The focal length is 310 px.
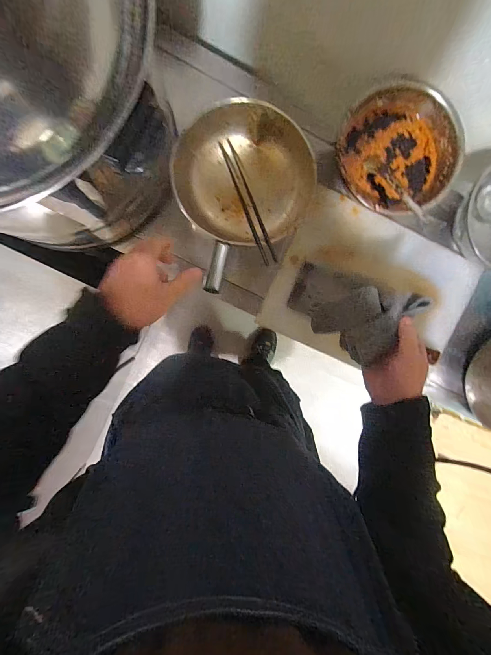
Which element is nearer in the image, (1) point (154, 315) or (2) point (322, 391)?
(1) point (154, 315)

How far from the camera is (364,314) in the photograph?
0.451 metres

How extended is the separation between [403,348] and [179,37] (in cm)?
63.0

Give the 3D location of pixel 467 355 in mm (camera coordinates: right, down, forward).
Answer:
(459, 57, 633)

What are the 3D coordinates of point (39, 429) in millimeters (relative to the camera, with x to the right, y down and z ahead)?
(-228, 112, 338)

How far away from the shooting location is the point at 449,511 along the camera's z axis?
179.4 cm

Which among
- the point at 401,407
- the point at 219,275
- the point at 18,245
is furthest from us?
the point at 18,245

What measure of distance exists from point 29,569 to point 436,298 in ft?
2.412

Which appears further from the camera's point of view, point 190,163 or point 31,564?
point 190,163

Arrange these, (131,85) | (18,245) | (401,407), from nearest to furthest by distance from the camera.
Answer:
(131,85)
(401,407)
(18,245)

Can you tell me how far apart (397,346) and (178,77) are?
60.5 centimetres

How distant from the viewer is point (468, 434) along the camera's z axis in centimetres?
165.6

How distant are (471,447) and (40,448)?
203.0cm

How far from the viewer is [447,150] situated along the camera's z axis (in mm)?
528

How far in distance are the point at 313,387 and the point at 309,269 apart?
3.781 ft

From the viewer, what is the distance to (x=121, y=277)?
0.348 m

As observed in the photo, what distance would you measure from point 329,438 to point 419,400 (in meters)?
1.255

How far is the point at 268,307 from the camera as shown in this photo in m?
0.600

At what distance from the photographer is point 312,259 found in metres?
0.591

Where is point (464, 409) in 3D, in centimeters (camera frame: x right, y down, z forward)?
(45.8, 17.2, 63.9)

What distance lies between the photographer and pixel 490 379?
58.2 centimetres

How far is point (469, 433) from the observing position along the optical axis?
165.7cm

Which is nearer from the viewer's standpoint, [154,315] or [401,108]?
[154,315]
